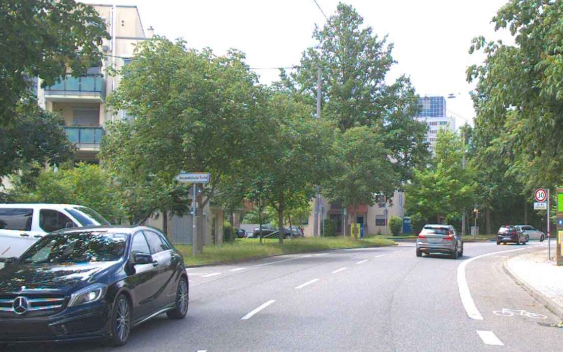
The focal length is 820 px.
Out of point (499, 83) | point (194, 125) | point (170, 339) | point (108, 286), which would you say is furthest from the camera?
point (194, 125)

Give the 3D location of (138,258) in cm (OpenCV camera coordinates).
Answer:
(-193, 107, 1122)

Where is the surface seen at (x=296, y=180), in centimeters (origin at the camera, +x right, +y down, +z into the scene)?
(80, 24, 4315)

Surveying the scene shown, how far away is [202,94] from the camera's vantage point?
105 ft

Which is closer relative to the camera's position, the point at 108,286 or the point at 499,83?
the point at 108,286

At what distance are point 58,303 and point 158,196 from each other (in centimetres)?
3304

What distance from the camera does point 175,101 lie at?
3080 centimetres

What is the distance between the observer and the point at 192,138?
3020cm

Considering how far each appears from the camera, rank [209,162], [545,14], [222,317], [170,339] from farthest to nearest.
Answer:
[209,162]
[545,14]
[222,317]
[170,339]

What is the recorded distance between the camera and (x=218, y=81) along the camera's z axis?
33455 mm

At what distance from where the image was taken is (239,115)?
3423 cm

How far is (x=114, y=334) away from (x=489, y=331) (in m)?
5.64

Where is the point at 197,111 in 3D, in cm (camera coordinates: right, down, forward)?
(-318, -236, 3177)

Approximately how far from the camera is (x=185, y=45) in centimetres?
3389

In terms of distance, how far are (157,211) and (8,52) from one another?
87.0ft

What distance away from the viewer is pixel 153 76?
105 feet

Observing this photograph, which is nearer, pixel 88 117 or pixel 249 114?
pixel 249 114

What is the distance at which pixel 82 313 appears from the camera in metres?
9.68

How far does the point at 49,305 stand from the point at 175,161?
22.7 meters

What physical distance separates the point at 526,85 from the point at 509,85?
349 millimetres

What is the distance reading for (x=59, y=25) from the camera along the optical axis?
45.4 feet

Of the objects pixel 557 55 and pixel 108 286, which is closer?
pixel 108 286

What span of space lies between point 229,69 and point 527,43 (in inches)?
727
